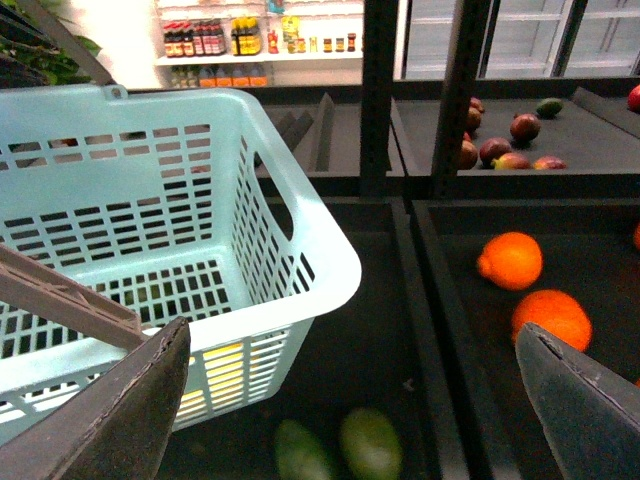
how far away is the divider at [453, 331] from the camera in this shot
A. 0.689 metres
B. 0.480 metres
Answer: B
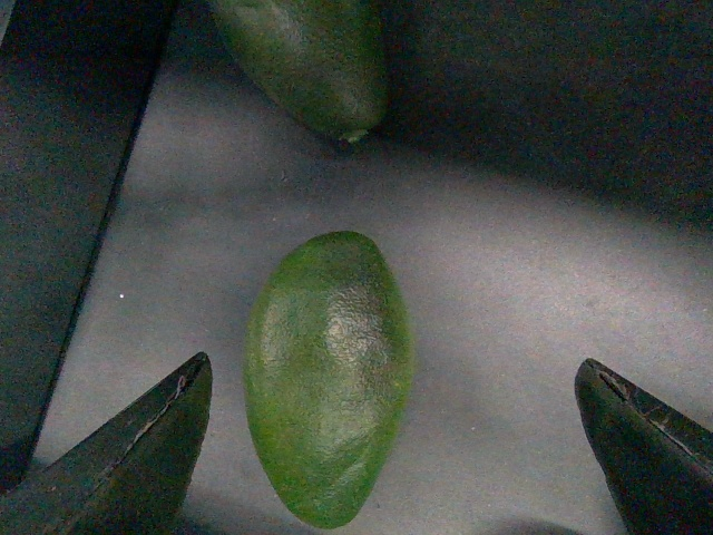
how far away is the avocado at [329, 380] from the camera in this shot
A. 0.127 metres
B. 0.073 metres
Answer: A
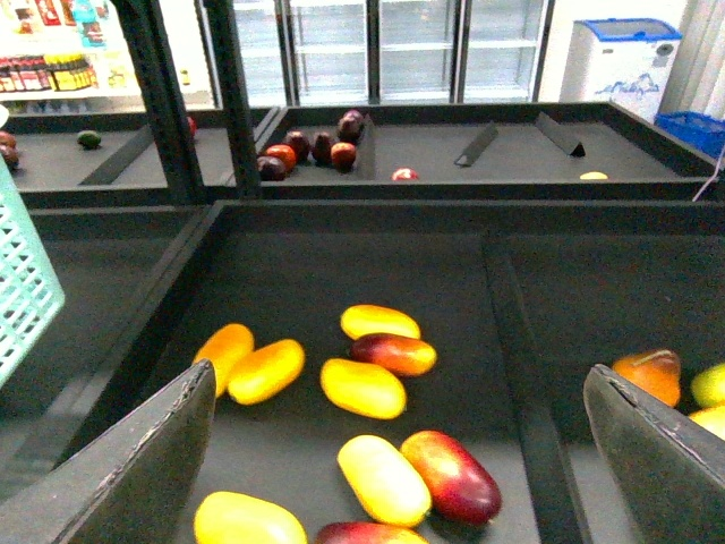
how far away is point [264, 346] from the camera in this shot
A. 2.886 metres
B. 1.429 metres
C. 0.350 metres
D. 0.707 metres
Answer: D
